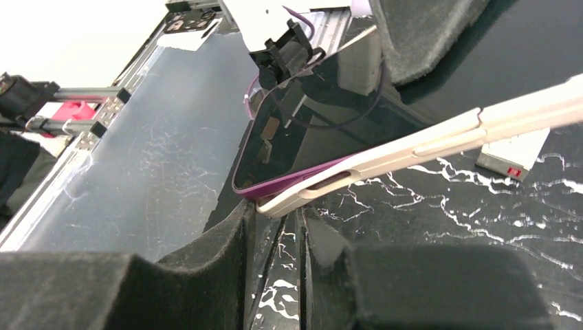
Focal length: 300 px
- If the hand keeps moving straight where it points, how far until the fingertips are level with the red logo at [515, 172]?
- 14.0 centimetres.
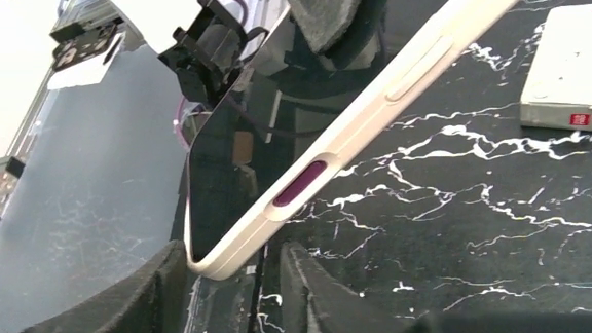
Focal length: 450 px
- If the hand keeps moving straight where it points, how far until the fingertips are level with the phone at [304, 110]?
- 1.5 centimetres.
